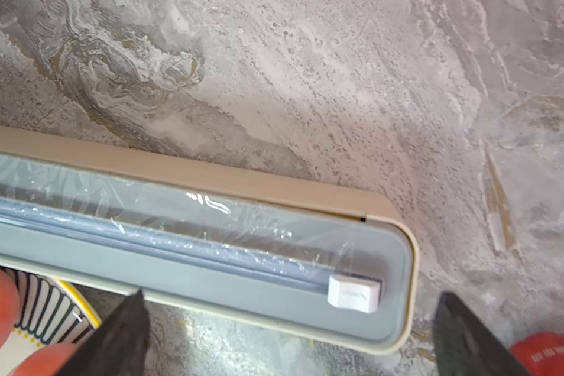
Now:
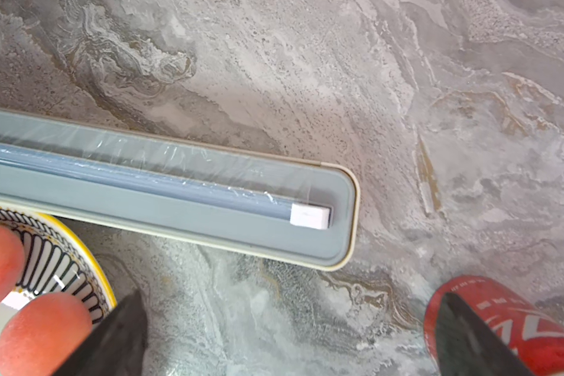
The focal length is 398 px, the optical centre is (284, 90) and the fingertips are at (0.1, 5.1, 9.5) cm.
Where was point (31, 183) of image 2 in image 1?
[12, 238]
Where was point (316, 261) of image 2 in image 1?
[364, 343]
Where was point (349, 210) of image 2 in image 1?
[405, 279]
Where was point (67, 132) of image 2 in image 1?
[49, 175]
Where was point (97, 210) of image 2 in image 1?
[91, 271]
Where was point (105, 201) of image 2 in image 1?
[100, 261]
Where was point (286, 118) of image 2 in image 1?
[317, 133]
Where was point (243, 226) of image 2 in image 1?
[268, 296]
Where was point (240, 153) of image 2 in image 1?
[261, 201]
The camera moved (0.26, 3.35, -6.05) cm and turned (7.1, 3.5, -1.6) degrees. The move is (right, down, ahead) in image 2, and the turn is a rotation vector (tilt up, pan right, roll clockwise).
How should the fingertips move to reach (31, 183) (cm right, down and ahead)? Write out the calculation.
Same point in image 1: (12, 238)
Lens distortion: small
Without the rotation = (12, 238) rotated by (-7.1, -3.5, 1.6) degrees = (-48, 297)
Disparity in y = 297 − 183 = 114 px
Pixels from centre = 297 − 90 = 207 px
Depth = (focal length × move down − pixels from centre × move ahead) ÷ disparity = (398 × 3.35 − 207 × (-6.05)) ÷ 114 = (1333.3 − (-1252.35)) ÷ 114 = 2585.65 ÷ 114 = 22.7 cm
Right of the camera ≈ -14.5 cm
Down from the camera ≈ 4.9 cm
Offset = (right, down, depth) − fingertips = (-14.5, 4.9, 22.7) − (0.1, 5.1, 9.5) = (-14.6, -0.2, 13.2) cm
Between the fingers? no
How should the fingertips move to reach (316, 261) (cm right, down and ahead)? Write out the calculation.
Same point in image 1: (364, 343)
Lens distortion: small
Without the rotation = (364, 343) rotated by (-7.1, -3.5, 1.6) degrees = (337, 417)
Disparity in y = 417 − 261 = 156 px
Pixels from centre = 417 − 90 = 327 px
Depth = (focal length × move down − pixels from centre × move ahead) ÷ disparity = (398 × 3.35 − 327 × (-6.05)) ÷ 156 = (1333.3 − (-1978.35)) ÷ 156 = 3311.65 ÷ 156 = 21.2 cm
Right of the camera ≈ 1.7 cm
Down from the camera ≈ 8.5 cm
Offset = (right, down, depth) − fingertips = (1.7, 8.5, 21.2) − (0.1, 5.1, 9.5) = (1.6, 3.4, 11.7) cm
Between the fingers? no
